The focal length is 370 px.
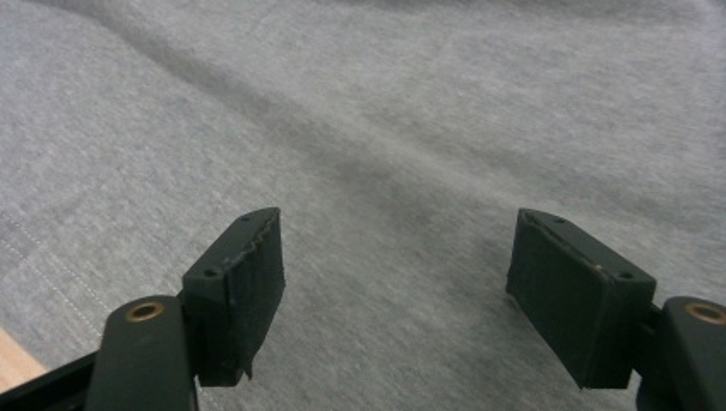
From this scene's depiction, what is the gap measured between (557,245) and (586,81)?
0.117 m

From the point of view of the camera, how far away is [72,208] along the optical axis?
0.151 metres

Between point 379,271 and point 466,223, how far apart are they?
0.037 m

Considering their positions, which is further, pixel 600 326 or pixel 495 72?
pixel 495 72

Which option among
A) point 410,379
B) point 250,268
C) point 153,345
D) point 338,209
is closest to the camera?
point 153,345

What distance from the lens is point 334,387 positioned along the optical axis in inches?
4.63

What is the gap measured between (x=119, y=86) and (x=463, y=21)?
0.175 meters

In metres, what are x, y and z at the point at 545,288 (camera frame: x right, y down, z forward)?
(0.042, 0.019, 0.086)

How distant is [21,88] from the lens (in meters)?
0.186

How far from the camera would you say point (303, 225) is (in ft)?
0.472

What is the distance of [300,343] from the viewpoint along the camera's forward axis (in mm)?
124

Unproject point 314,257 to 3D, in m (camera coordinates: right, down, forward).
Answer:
(-0.018, 0.019, 0.138)

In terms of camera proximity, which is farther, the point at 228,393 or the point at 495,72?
the point at 495,72

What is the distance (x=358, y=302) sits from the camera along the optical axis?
0.425 ft

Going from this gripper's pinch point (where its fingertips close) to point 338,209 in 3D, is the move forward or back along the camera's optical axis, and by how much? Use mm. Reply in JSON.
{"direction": "forward", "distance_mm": 34}

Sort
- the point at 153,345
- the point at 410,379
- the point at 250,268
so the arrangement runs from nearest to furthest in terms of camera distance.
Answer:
the point at 153,345
the point at 250,268
the point at 410,379

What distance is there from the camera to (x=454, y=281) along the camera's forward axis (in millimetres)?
130

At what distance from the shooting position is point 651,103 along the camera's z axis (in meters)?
0.155

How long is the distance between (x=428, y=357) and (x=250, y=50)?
0.165 m

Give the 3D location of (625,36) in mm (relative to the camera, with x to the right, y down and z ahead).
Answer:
(123, -79, 173)

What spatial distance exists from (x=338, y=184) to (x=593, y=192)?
97mm

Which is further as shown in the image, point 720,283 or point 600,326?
point 720,283

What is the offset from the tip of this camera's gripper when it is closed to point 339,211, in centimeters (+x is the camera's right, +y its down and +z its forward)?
(-1.8, -0.4, 3.4)

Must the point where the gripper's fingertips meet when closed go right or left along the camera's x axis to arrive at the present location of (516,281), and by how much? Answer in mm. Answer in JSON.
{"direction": "right", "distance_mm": 33}

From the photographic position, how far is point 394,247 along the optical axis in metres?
0.138

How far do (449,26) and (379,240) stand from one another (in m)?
0.118

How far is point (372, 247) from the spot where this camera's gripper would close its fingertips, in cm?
2.8
